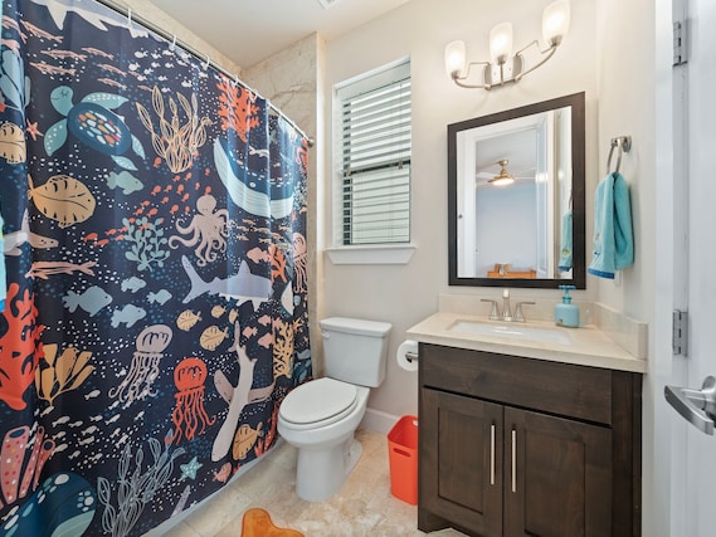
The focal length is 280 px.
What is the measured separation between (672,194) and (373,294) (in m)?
1.37

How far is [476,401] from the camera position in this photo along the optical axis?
3.36 ft

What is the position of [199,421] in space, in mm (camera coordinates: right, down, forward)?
(-672, 648, 1169)

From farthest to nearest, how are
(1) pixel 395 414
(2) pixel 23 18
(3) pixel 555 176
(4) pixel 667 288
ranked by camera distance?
(1) pixel 395 414
(3) pixel 555 176
(2) pixel 23 18
(4) pixel 667 288

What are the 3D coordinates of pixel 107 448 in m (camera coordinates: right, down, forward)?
(-0.84, 0.60, 0.91)

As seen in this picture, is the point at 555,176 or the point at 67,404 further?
the point at 555,176

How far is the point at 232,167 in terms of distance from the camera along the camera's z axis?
1319mm

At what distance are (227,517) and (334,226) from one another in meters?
1.61

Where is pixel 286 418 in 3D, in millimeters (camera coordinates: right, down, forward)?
(-327, 677, 1262)

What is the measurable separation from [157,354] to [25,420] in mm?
344

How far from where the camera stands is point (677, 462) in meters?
0.57

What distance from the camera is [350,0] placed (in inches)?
65.3

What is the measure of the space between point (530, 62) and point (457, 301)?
1.23 m

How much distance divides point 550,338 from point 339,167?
1558mm

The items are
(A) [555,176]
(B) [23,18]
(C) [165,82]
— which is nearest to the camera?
(B) [23,18]

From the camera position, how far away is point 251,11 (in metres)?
1.72

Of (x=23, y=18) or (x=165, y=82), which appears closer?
(x=23, y=18)

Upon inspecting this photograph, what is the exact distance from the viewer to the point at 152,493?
40.5 inches

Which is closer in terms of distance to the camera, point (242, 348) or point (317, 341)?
point (242, 348)

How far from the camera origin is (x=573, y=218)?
1296 millimetres

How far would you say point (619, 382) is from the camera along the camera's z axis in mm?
848

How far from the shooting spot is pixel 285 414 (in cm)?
128

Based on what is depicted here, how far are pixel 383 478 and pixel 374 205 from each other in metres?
1.54
